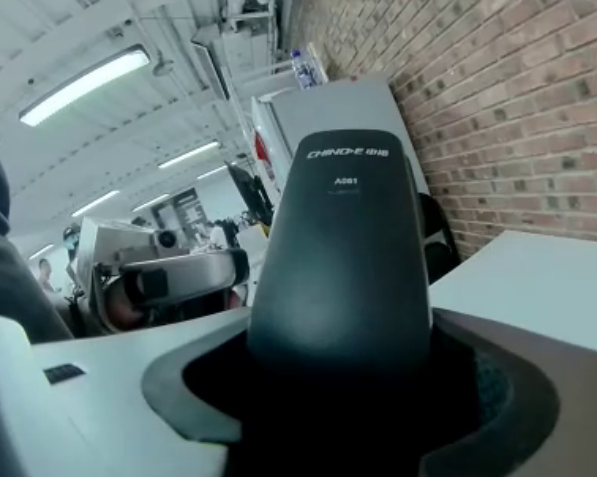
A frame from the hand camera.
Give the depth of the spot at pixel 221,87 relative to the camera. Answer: 100.2 in
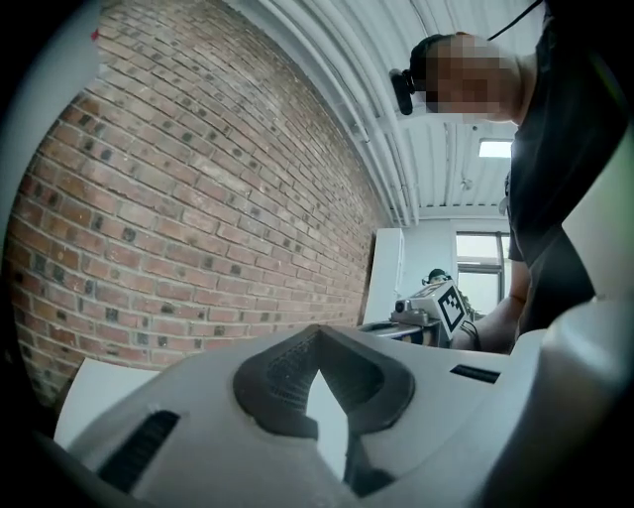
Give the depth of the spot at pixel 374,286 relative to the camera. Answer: 56.9 in
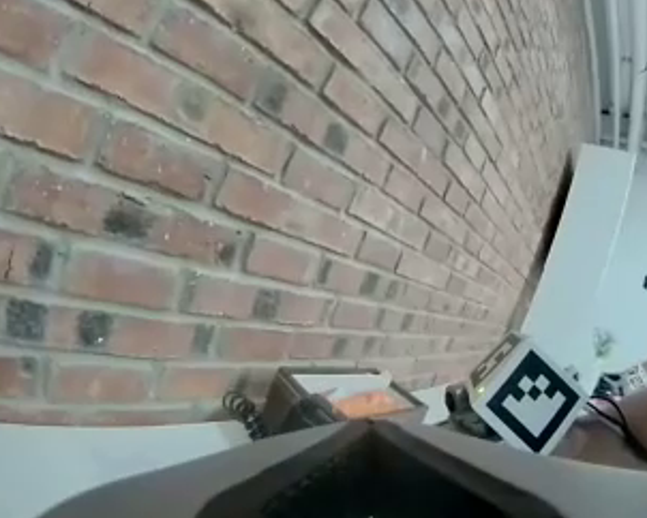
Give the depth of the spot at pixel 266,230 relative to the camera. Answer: 15.5 in
